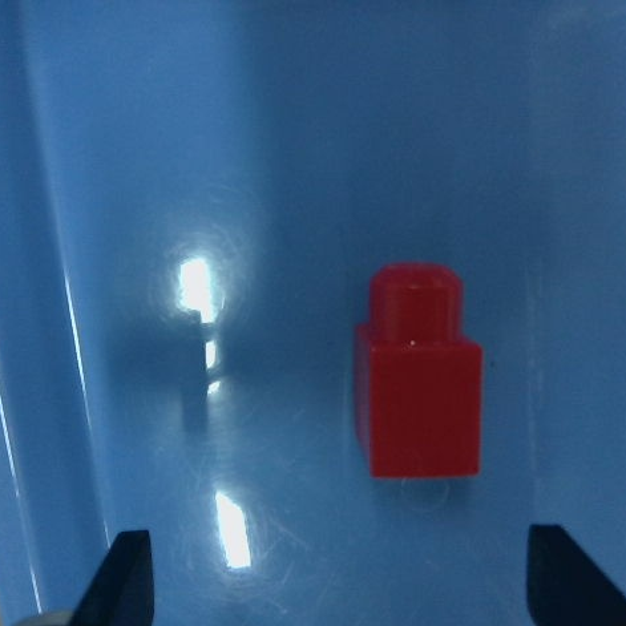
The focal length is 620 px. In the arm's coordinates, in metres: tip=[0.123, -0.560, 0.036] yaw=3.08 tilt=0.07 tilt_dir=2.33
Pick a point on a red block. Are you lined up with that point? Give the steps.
Red block: at (419, 371)
Going straight down, the gripper lands at: (320, 475)
Offset right in the image: about 0.024 m
Offset up in the image: about 0.043 m
Image right, in the arm's axes = (cos(yaw), sin(yaw)) = (cos(3.08), sin(3.08)) = (-0.998, 0.062)
Image up, in the arm's axes = (-sin(yaw), cos(yaw)) = (-0.062, -0.998)
Move = offset right * image right + offset up * image up = 0.024 * (-0.998, 0.062) + 0.043 * (-0.062, -0.998) = (-0.027, -0.041) m
Target = tip + move = (0.123, -0.560) + (-0.027, -0.041) = (0.096, -0.601) m
Distance to move = sqrt((-0.027)^2 + (-0.041)^2) = 0.049 m
Lined up (within 0.02 m)? 0.049 >= 0.02, so no
